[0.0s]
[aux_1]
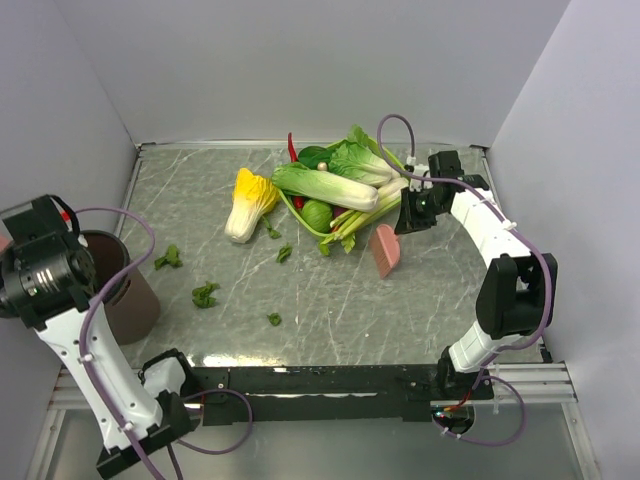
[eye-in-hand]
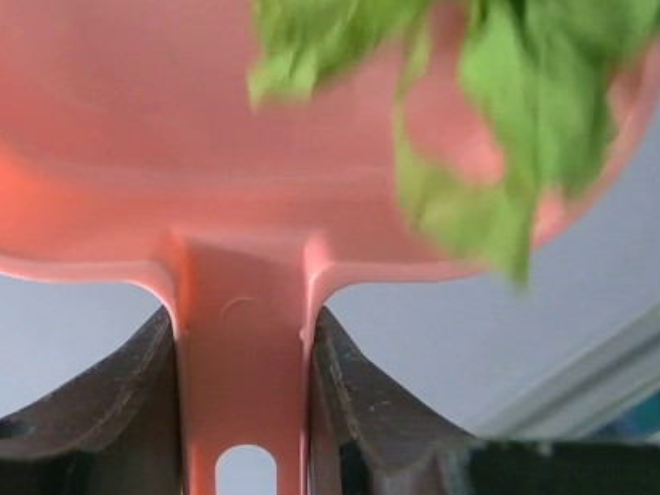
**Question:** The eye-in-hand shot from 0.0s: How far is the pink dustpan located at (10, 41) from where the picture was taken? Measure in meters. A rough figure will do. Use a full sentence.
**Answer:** The z-distance from the camera to the pink dustpan located at (10, 41) is 0.12 m.

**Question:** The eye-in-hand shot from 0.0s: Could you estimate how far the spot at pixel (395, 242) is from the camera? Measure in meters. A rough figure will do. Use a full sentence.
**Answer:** The camera's distance to the spot at pixel (395, 242) comes out to 0.12 m.

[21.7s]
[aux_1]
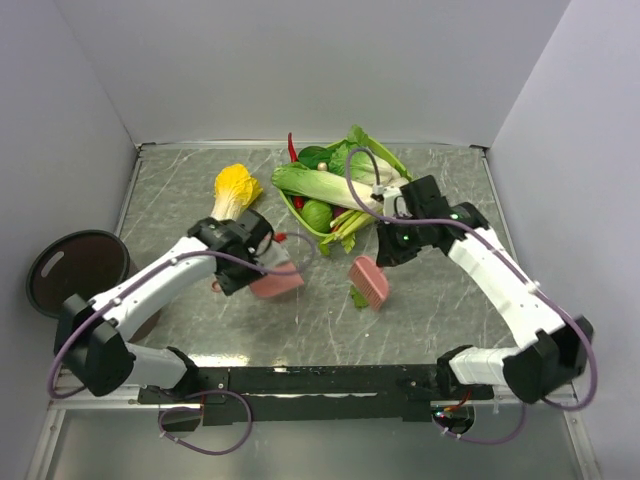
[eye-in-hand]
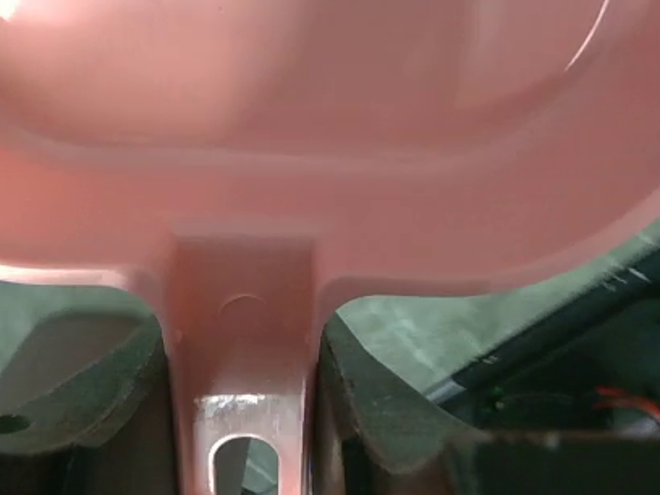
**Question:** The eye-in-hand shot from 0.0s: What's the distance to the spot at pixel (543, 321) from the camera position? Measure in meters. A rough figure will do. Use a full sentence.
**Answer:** The spot at pixel (543, 321) has a depth from the camera of 0.41 m.

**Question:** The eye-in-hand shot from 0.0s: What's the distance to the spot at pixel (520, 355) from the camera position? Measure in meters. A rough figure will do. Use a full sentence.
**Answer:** The estimated depth of the spot at pixel (520, 355) from the camera is 0.42 m.

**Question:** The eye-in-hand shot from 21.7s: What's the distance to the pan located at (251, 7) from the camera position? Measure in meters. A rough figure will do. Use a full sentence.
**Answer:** Along the camera's viewing axis, the pan located at (251, 7) is 0.11 m out.

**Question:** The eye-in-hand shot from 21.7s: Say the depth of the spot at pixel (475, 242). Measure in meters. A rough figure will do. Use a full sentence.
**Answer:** The camera is separated from the spot at pixel (475, 242) by 0.10 m.

